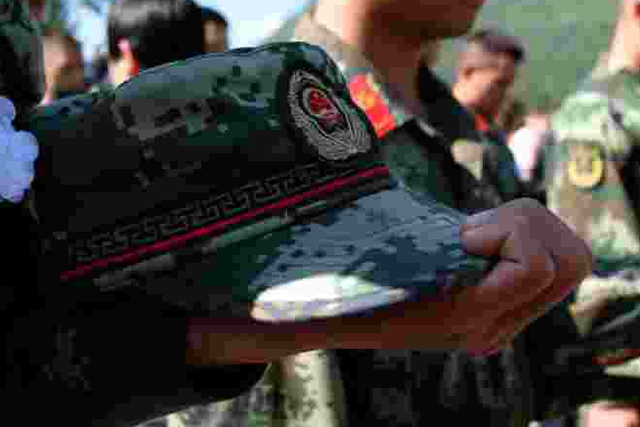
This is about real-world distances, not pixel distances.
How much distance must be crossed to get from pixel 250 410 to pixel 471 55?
4.27 m

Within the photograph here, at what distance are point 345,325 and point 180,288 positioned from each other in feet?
0.41

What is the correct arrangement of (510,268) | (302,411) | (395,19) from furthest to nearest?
(395,19) → (302,411) → (510,268)

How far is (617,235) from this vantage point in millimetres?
2379

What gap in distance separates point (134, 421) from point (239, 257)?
19cm

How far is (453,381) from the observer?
4.47ft

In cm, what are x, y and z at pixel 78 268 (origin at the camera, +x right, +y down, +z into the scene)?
(-17, 4, 64)

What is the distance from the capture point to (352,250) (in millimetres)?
607

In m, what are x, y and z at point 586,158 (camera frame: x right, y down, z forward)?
(0.77, -0.16, 2.47)

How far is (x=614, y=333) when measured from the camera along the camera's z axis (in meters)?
1.52

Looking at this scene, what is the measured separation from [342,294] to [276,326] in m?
0.07

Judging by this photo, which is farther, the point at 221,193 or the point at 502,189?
the point at 502,189

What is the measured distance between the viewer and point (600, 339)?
1.52 meters

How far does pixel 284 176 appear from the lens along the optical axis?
0.65 metres

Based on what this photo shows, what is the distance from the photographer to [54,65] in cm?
344

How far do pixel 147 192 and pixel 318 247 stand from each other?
0.13 metres

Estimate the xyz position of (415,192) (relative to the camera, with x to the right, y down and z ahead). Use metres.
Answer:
(0.08, -0.02, 0.71)

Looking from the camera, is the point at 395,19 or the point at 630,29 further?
the point at 630,29

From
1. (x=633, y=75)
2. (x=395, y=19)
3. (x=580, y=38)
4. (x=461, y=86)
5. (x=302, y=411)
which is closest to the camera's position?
(x=302, y=411)

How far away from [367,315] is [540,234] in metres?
0.14

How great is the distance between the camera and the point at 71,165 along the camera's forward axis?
655 mm

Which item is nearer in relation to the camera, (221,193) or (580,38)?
(221,193)

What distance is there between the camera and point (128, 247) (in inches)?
24.9
